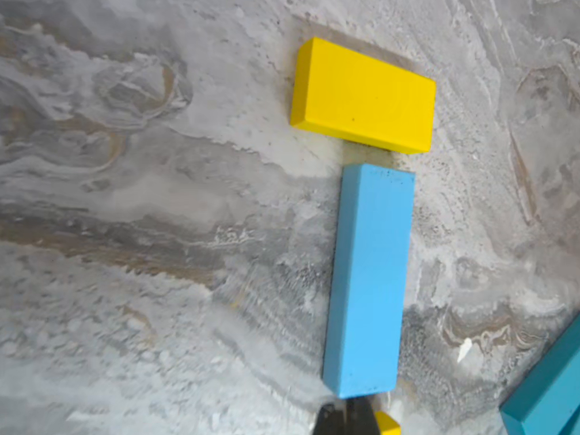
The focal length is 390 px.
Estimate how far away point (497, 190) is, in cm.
20.9
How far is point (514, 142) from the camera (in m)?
0.21
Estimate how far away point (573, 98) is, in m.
0.24
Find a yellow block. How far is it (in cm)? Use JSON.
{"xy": [360, 99], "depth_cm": 14.9}
